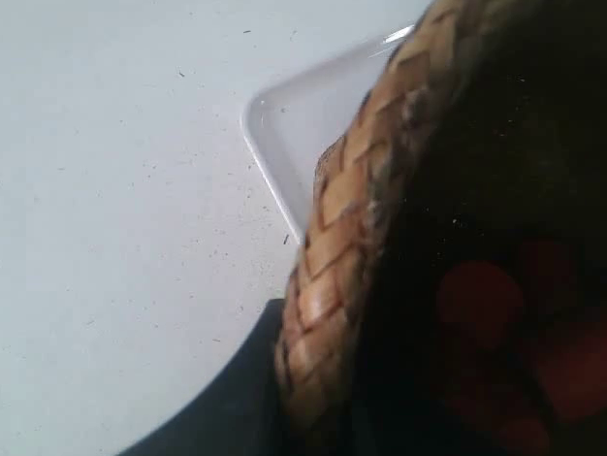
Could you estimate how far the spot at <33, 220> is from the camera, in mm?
That's 342 mm.

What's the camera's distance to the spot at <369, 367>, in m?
Approximately 0.086 m.

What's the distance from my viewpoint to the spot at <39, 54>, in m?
0.354 m from the camera.

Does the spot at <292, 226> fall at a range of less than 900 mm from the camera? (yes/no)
Yes.

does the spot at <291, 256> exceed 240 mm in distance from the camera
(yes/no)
Yes.

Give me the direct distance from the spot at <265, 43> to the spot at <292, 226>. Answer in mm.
About 150 mm apart.

